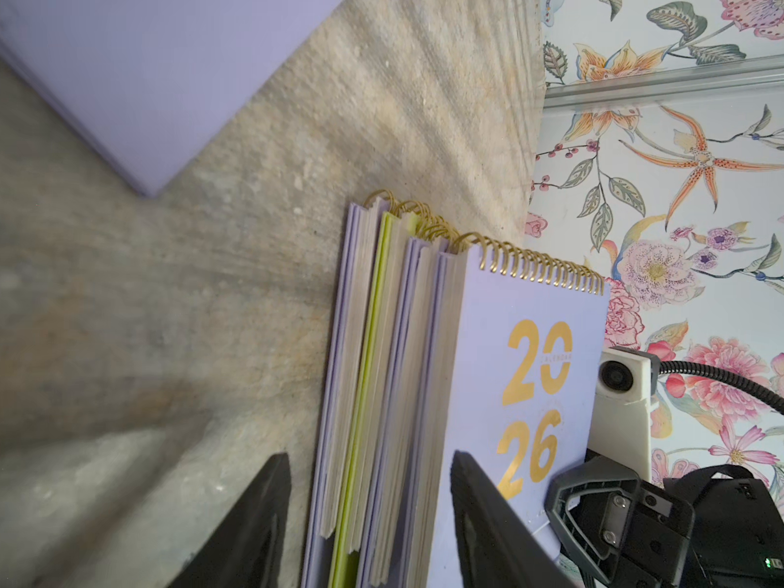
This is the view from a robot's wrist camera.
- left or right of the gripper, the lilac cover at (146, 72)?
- Left
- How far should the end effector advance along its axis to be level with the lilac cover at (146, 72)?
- 2.1 cm
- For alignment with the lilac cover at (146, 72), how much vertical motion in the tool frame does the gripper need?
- Up by 9.5 cm
